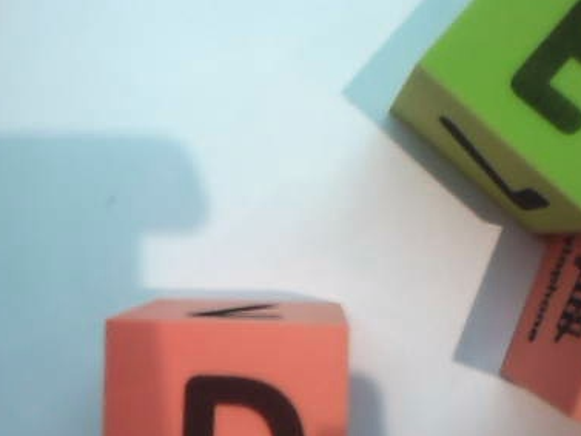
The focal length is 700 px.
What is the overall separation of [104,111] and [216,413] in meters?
0.095

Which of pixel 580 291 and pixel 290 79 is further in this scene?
pixel 290 79

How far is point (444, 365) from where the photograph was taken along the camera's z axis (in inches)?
7.42

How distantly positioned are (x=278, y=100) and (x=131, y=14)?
47mm

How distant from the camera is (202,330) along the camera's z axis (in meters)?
0.140

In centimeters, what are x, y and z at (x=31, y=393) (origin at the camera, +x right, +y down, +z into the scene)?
(-7.2, 4.9, 19.1)

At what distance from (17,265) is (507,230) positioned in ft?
0.440

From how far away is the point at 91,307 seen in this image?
0.627ft

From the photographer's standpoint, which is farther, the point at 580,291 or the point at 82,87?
the point at 82,87

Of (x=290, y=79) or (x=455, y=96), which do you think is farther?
(x=290, y=79)

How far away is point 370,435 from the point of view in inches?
7.41

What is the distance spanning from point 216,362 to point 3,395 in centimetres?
8.5

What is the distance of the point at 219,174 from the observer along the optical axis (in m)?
0.192

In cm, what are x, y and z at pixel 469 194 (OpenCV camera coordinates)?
(4.8, -0.6, 19.0)

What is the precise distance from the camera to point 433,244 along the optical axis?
0.623 ft

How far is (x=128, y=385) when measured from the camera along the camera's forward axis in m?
0.139

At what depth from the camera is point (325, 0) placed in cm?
19.3

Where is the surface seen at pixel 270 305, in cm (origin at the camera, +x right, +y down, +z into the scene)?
(-0.5, 2.3, 18.0)

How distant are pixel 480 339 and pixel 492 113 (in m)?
0.072

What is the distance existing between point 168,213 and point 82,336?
0.137 feet

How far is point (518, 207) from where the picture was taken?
0.572 feet
